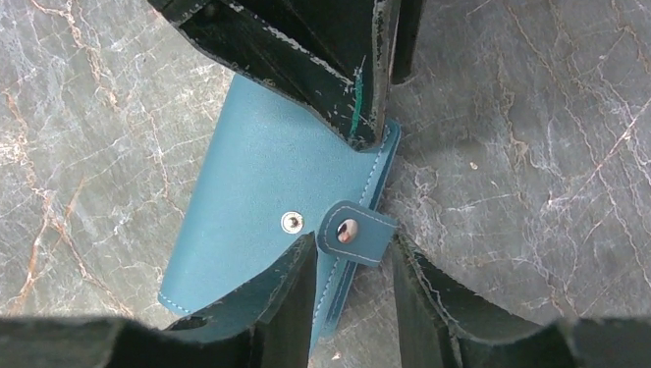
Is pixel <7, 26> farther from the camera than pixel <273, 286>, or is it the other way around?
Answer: pixel <7, 26>
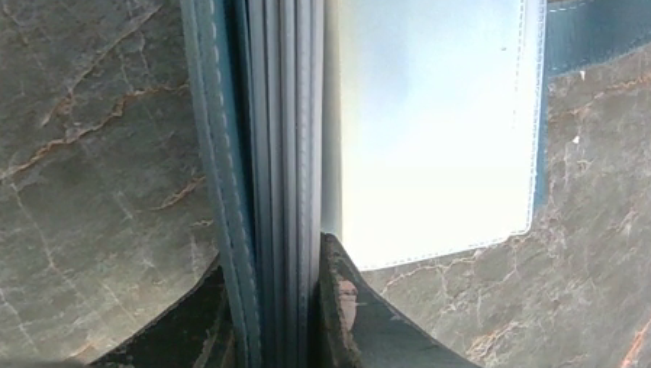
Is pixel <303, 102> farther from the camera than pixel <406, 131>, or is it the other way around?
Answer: pixel <406, 131>
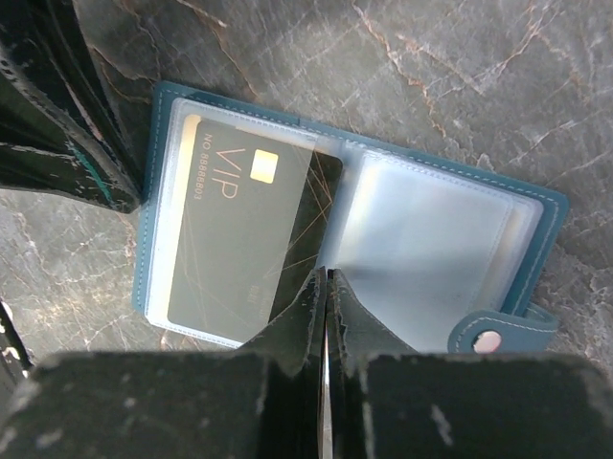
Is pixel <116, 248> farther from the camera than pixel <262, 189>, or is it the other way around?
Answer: pixel <116, 248>
